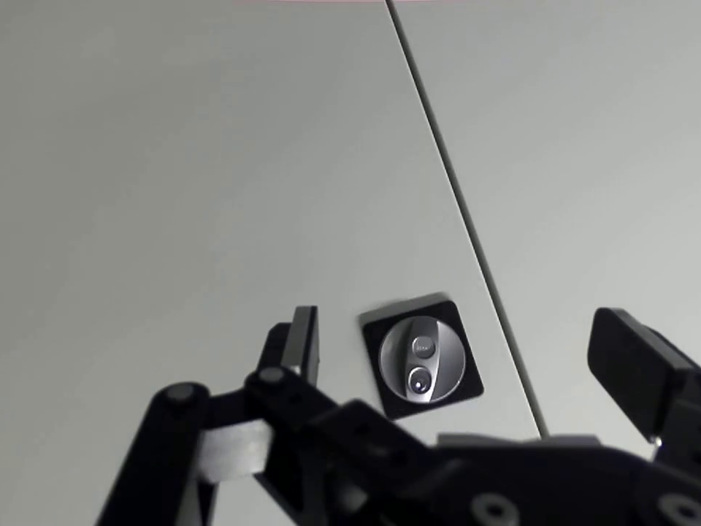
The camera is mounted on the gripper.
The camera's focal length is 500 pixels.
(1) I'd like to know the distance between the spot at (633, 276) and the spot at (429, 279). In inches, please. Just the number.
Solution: 7.2
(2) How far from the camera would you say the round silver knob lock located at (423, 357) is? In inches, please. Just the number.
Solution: 16.7
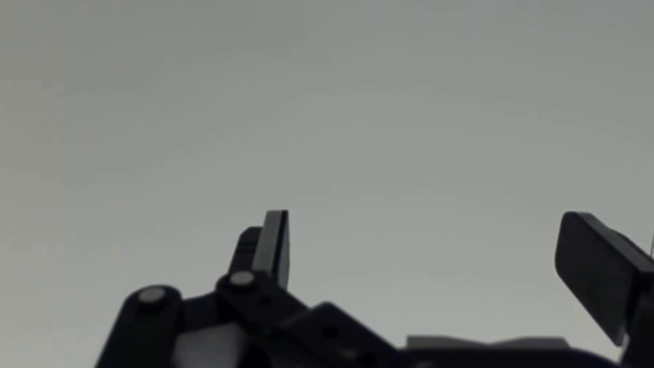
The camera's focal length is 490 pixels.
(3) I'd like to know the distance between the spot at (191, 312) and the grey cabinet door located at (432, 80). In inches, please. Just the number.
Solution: 16.0
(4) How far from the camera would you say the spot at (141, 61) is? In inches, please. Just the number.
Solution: 16.4
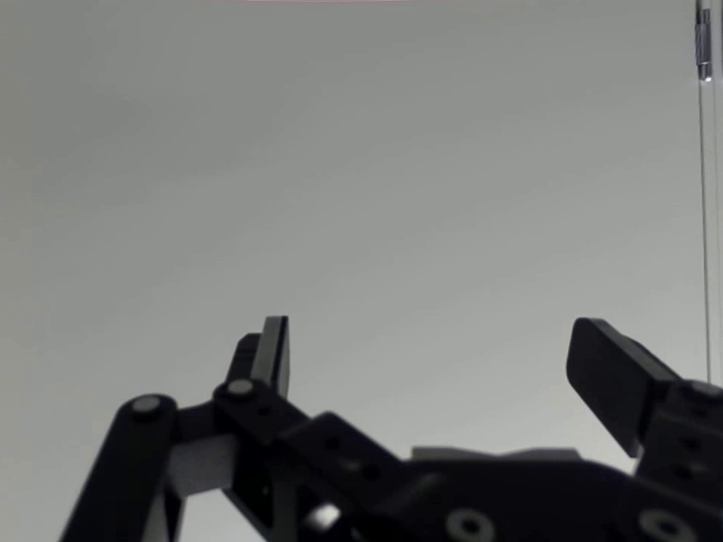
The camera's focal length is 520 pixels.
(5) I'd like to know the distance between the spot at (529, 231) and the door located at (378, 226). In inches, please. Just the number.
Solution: 5.4
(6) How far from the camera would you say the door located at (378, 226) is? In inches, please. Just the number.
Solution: 13.3
